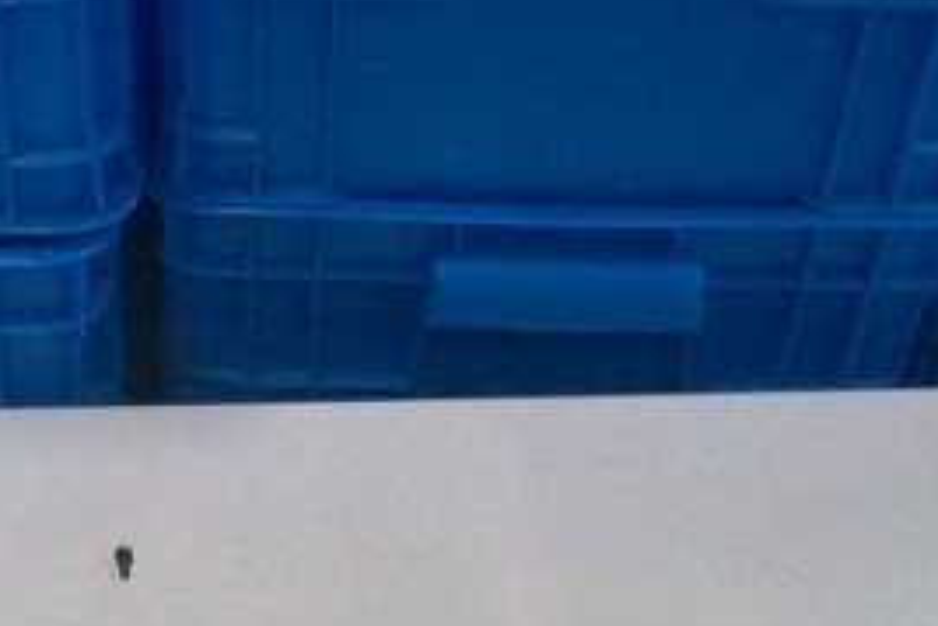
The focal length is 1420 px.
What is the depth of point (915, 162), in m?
0.52
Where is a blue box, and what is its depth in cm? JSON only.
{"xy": [295, 302], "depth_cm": 54.3}
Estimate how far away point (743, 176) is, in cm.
51.8
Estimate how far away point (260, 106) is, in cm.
50.3
